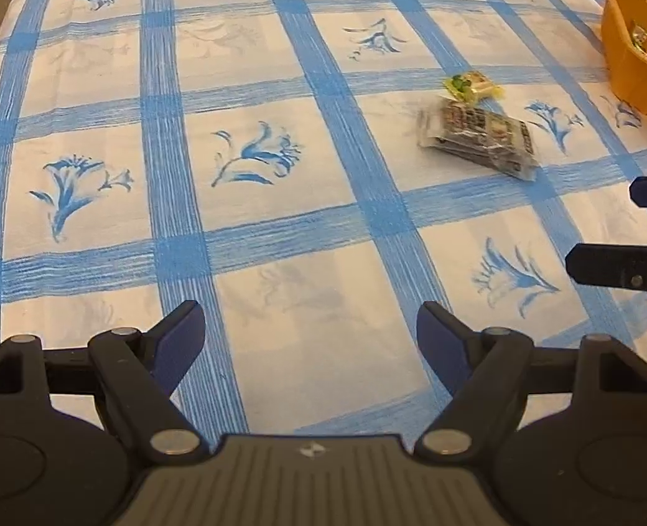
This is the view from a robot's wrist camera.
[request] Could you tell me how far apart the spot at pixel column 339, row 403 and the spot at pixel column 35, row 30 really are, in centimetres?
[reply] It comes to 37.4 centimetres.
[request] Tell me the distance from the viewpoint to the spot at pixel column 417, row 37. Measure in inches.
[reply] Maybe 14.1 inches.
